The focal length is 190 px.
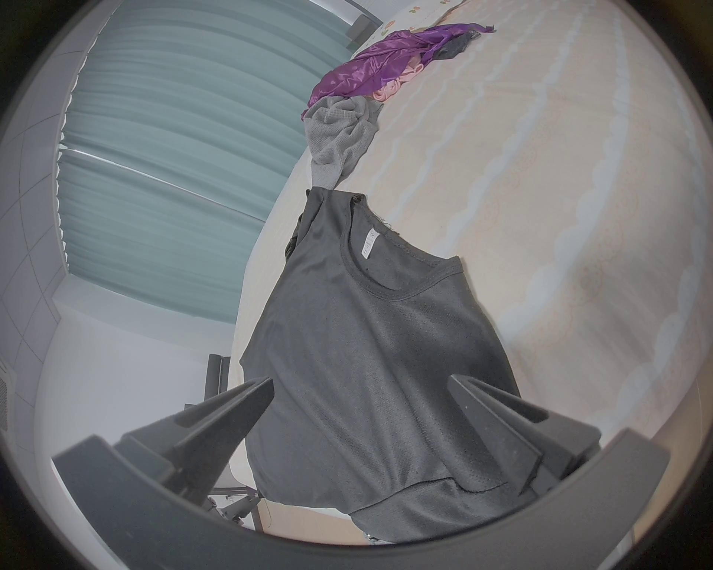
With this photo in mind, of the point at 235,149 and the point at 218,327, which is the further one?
the point at 218,327

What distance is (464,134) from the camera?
0.14 m

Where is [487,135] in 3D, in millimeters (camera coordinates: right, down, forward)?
(119, -135, 125)

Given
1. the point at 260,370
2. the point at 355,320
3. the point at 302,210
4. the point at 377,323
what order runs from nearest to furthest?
the point at 377,323 < the point at 355,320 < the point at 260,370 < the point at 302,210

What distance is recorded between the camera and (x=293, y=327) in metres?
0.32

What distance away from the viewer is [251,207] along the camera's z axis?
58.37 inches

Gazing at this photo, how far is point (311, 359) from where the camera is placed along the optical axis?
24.2 cm

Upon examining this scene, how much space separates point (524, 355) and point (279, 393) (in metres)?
0.35

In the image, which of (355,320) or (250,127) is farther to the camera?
(250,127)

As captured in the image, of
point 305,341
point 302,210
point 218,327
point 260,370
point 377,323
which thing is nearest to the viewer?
point 377,323

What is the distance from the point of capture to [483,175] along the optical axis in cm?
12.5

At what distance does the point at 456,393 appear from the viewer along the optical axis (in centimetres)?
8.0

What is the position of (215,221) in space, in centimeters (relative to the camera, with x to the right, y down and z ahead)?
(-127.5, -57.8, 145.8)

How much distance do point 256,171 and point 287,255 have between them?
135.5 cm

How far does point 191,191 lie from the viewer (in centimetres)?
117.4

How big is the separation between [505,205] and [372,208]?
6.24 inches

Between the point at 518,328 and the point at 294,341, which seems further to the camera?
the point at 294,341

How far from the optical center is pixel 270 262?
0.63m

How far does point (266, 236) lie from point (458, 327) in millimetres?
1030

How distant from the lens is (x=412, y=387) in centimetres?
12.4

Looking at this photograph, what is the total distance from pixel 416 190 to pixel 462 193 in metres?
0.06

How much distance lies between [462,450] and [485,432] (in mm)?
44

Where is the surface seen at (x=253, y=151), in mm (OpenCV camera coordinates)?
(-782, -1012, 1169)
